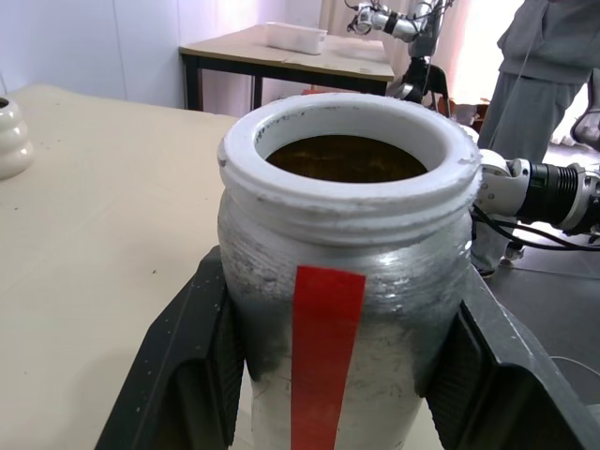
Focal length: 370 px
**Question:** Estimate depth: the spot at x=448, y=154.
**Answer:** 6.1 cm

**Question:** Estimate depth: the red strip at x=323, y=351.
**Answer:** 6.1 cm

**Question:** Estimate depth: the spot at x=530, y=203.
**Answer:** 34.7 cm

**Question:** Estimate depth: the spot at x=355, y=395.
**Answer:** 6.6 cm

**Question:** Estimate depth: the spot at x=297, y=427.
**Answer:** 7.4 cm

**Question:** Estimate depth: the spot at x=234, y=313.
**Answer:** 7.1 cm

